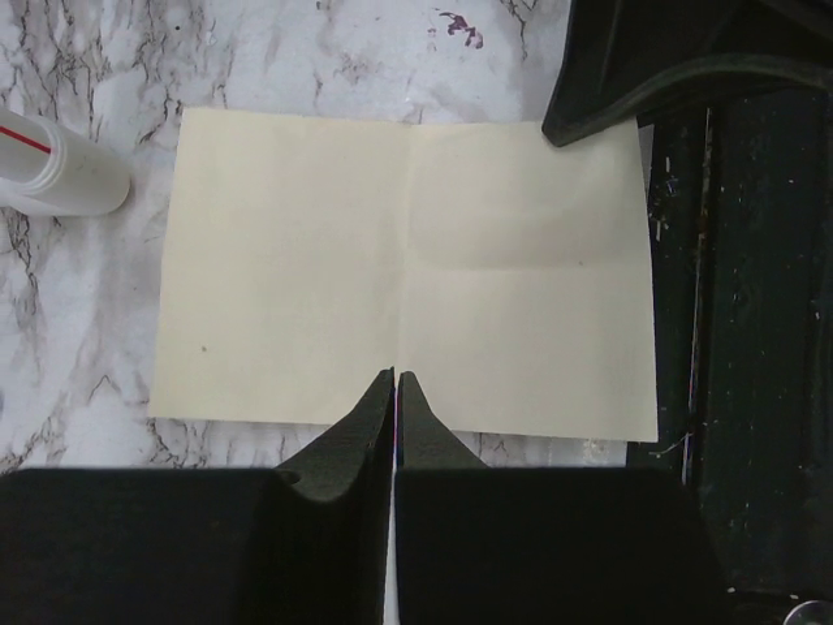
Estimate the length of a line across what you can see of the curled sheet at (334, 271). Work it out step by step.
Physical size ≈ 22.3 cm
Edge pixels: (162, 266), (650, 282)
Size in the image = sqrt((650 - 162)^2 + (282 - 266)^2) = 488 px
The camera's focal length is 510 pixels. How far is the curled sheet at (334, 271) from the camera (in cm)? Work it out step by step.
Depth = focal length * physical size / size in the image = 510 * 22.3 / 488 = 23.3 cm
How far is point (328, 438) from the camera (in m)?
0.096
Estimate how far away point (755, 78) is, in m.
0.141
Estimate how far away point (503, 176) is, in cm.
23.0
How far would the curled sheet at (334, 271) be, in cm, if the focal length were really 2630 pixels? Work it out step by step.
Depth = focal length * physical size / size in the image = 2630 * 22.3 / 488 = 120.2 cm
